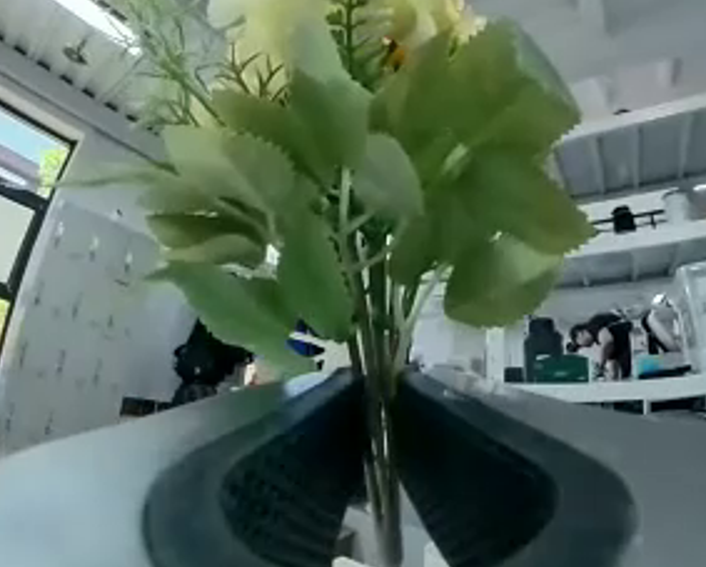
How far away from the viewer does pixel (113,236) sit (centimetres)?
about 272.7 centimetres
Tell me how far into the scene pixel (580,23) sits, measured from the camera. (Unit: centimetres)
about 151.3 centimetres
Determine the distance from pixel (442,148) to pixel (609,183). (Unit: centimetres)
about 175.2 centimetres
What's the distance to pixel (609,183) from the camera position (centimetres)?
about 140.1 centimetres
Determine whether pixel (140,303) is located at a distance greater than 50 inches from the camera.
yes
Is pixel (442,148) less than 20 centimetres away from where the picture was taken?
yes
